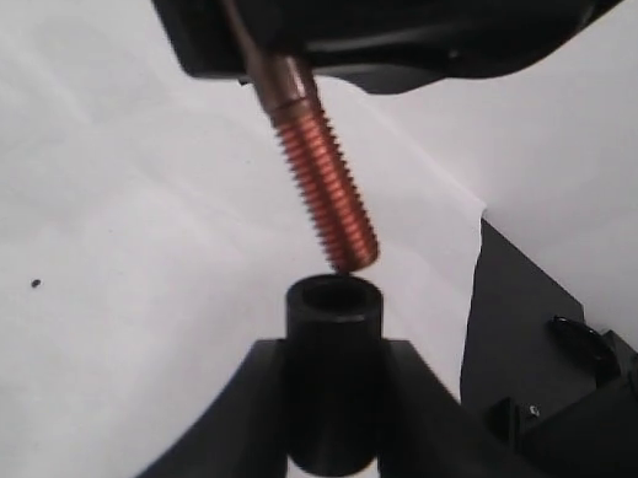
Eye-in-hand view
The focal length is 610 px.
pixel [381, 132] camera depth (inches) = 25.9
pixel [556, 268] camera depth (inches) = 27.5
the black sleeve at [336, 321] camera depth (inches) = 3.9
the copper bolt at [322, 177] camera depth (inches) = 3.6
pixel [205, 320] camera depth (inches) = 12.4
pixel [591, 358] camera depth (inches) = 24.1
